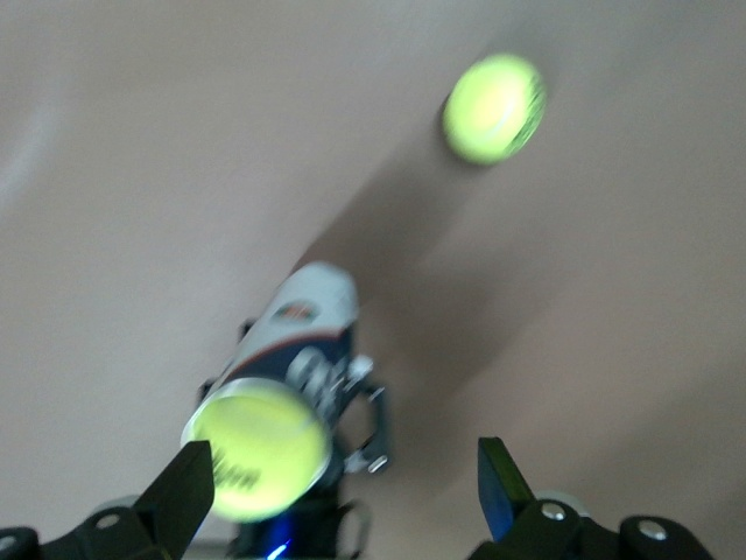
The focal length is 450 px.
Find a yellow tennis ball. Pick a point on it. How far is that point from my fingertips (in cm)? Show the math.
Where the fingertips would meet: at (346, 446), depth ~ 16.4 cm
Yellow tennis ball: at (493, 110), depth ~ 30.8 cm
Ahead = object depth - fingertip depth = 30.8 - 16.4 = 14.4 cm
Right of the fingertips ~ 9.2 cm
Down from the fingertips ~ -17.7 cm
Total distance = sqrt(ahead**2 + right**2 + down**2) = sqrt(14.4**2 + 9.2**2 + (-17.7)**2) = 24.6 cm
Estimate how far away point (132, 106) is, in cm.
37.0
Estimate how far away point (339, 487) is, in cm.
32.4
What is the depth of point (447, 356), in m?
0.450
